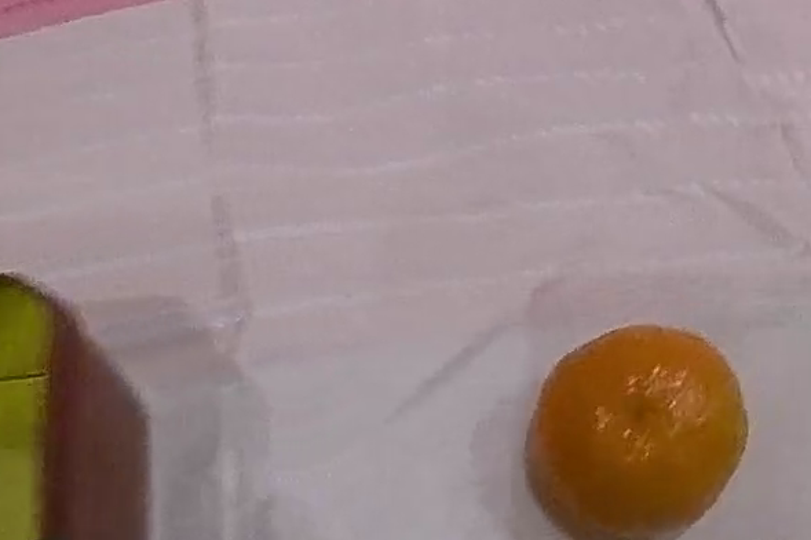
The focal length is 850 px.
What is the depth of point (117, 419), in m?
0.16
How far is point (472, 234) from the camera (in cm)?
19.8
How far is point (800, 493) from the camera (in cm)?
16.6
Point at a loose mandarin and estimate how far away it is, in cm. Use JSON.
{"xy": [634, 434], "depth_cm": 14.5}
